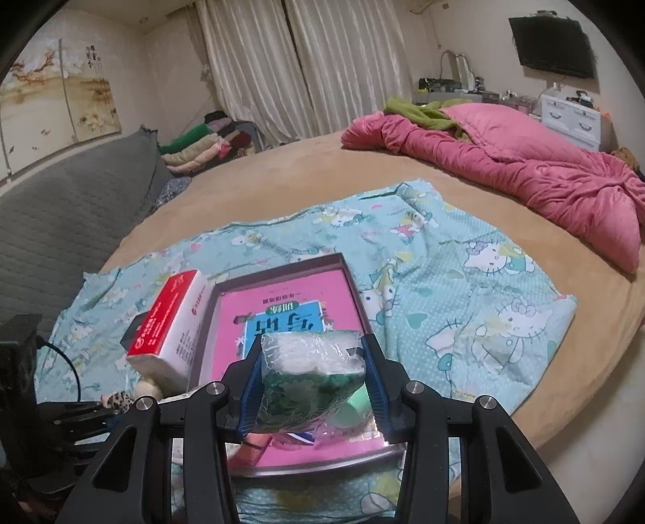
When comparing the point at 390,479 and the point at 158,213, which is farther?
the point at 158,213

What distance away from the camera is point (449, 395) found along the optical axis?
21.3 centimetres

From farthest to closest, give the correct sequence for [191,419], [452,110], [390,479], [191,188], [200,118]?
[200,118] → [191,188] → [452,110] → [390,479] → [191,419]

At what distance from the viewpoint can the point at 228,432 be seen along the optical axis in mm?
61

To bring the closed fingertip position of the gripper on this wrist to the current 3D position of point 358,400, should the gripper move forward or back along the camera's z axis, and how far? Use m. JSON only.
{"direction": "forward", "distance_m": 0.069}

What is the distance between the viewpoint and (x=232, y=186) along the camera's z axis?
1024 millimetres

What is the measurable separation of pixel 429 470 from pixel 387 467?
0.604ft

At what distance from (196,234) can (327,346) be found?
704mm

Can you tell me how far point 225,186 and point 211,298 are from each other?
86.5 cm

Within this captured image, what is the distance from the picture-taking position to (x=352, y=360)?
10.2 centimetres

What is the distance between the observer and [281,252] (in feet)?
1.655

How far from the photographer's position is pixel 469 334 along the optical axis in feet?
0.826

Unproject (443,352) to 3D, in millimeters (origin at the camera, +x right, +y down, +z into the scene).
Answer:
(143, 87, 249)

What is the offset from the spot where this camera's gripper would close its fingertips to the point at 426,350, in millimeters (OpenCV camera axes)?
(122, 48, 127)

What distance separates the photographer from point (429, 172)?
673 mm

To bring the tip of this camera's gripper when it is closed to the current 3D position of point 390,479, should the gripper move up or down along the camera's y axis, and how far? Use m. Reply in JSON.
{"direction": "down", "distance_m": 0.145}

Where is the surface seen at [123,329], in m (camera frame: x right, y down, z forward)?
(-0.439, 0.121, 0.426)

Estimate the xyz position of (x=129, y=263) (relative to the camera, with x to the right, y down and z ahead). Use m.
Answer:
(-0.663, -0.045, 0.692)

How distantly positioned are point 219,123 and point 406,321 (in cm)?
252.9

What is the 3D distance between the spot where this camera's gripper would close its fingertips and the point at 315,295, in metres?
0.243

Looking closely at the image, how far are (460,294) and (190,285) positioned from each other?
0.392 meters

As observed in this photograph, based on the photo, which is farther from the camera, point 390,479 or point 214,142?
point 214,142

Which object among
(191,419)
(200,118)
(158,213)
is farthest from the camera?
(200,118)

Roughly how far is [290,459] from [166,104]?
320.3 centimetres

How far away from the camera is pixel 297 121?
2.401 meters

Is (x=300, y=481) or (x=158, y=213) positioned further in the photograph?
(x=158, y=213)

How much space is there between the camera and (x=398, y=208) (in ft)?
1.726
